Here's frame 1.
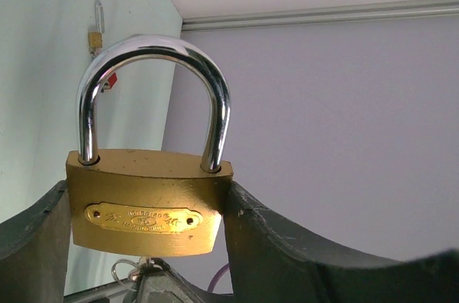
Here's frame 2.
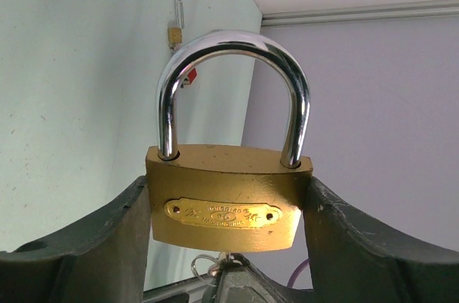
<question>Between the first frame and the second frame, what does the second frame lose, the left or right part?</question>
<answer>right</answer>
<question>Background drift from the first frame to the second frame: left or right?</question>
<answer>right</answer>
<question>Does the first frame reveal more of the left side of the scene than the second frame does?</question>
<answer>no</answer>
